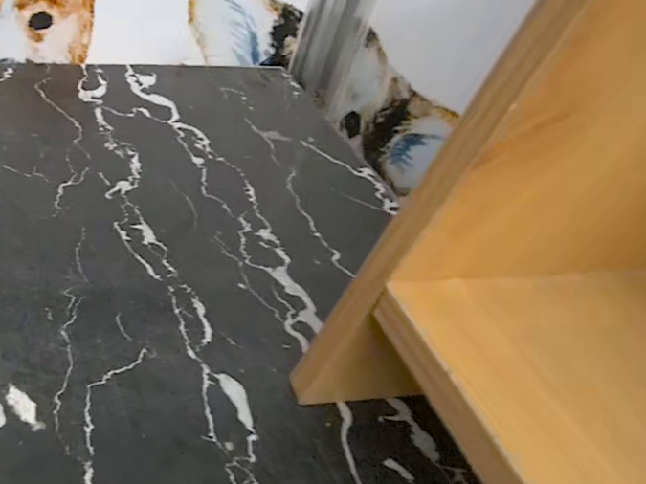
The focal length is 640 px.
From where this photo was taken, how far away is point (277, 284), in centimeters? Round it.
33cm.
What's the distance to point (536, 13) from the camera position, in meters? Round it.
0.18m.
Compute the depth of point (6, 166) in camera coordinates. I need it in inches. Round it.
13in.
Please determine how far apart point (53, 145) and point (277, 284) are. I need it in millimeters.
150mm.
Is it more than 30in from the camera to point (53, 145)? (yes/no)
No.
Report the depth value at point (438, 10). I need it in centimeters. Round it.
48cm.
